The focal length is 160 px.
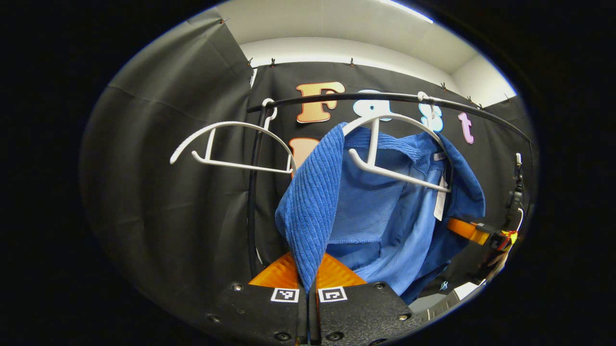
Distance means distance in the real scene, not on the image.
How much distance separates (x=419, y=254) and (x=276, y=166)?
765mm

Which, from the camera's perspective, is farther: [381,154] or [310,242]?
[381,154]

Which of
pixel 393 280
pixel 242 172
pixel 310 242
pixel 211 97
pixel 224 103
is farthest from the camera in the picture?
pixel 242 172

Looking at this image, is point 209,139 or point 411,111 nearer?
point 209,139

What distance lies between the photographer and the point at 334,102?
727 mm

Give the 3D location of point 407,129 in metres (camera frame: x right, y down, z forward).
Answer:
(0.531, -0.279, 0.661)

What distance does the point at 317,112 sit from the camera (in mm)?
733

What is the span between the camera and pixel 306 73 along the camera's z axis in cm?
78.4

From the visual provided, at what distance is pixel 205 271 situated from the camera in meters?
0.424

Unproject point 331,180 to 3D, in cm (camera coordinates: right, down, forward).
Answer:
(1.7, 0.4, 10.8)

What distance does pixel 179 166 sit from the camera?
38.3cm

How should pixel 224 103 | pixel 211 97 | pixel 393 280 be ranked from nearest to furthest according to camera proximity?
1. pixel 393 280
2. pixel 211 97
3. pixel 224 103

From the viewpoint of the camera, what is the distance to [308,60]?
2.662 feet

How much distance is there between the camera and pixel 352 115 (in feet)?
2.318

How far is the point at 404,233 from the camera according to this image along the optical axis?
199 millimetres

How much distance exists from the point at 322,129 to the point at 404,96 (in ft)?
1.793

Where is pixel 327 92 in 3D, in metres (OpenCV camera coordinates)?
(0.110, -0.545, 0.752)

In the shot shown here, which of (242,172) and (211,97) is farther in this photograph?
(242,172)

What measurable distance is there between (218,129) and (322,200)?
2.211ft

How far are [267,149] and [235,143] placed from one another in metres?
0.181

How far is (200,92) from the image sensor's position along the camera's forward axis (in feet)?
1.338

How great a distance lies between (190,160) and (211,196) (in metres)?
0.204

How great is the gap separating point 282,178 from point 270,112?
1.679 feet
